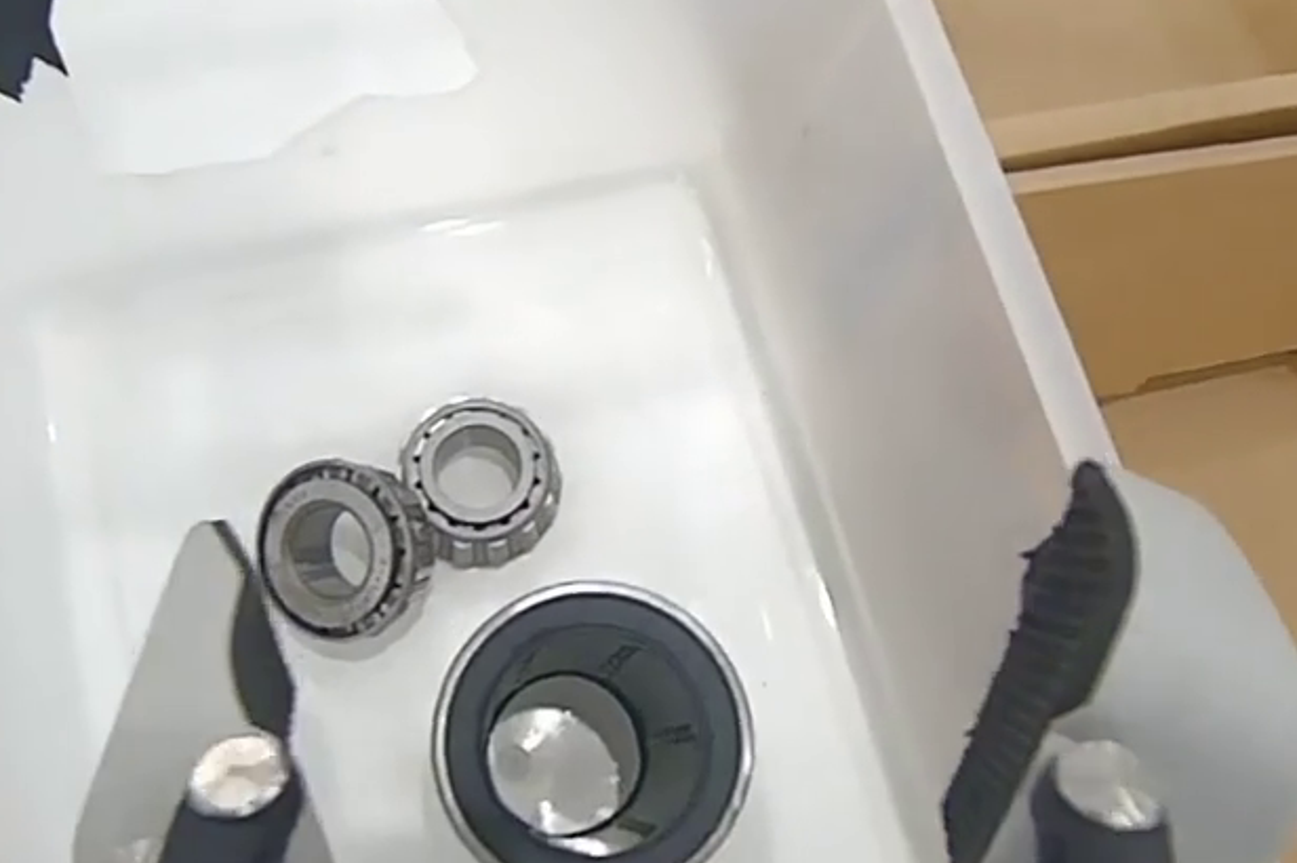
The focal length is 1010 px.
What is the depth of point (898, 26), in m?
0.17
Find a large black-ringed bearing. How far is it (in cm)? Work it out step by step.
Pixel: (622, 643)
Edge pixels: (480, 633), (704, 858)
Apparent size = √((704 − 480)² + (858 − 633)²) = 317 px
Real size ≈ 5.1 cm
Distance = focal length × real size ÷ apparent size = 1010 × 5.1 ÷ 317 = 16.2 cm
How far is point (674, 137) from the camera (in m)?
0.26
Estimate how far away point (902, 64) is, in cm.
17.2
